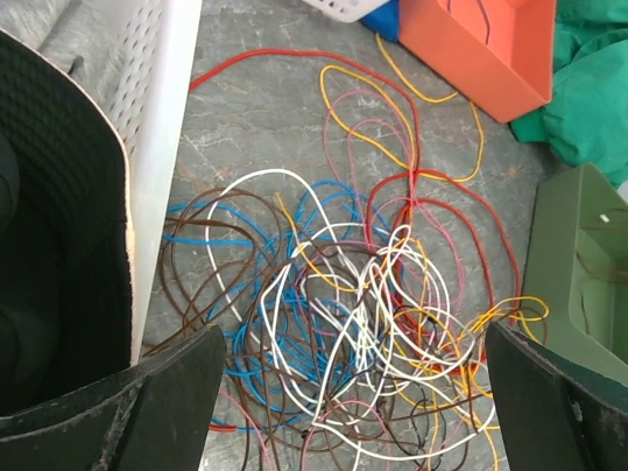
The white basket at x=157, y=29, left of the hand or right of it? left
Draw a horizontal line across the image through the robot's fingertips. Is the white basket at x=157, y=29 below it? no
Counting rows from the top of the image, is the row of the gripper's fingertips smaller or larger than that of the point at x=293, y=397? smaller
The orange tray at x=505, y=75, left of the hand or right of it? right
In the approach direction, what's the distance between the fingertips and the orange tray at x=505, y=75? 37.0 centimetres
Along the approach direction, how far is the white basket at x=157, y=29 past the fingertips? 14.1 centimetres
